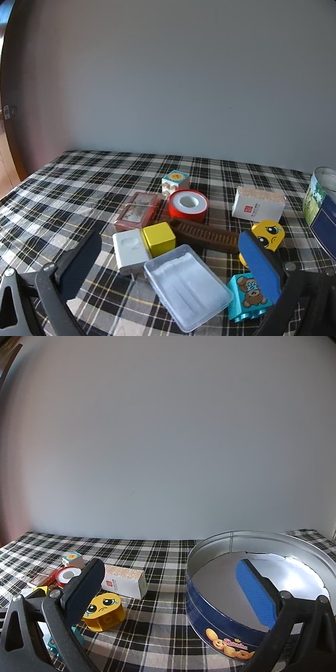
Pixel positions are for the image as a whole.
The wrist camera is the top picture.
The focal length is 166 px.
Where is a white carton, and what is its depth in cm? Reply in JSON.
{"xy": [258, 206], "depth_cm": 20.7}
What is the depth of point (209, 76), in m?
0.314
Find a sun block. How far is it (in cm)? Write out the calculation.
Position in the image: (176, 182)
Endpoints: (161, 187), (189, 176)
Size in the image = sqrt((189 - 161)^2 + (187 - 176)^2) = 30 px
Physical size: about 4.9 cm
Distance = focal length * physical size / size in the image = 166 * 4.9 / 30 = 27.1 cm
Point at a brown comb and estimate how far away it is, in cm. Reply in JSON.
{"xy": [206, 237], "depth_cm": 18.5}
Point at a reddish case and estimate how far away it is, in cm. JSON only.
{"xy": [138, 212], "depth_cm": 21.5}
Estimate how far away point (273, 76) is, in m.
0.270
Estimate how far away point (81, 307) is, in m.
0.113
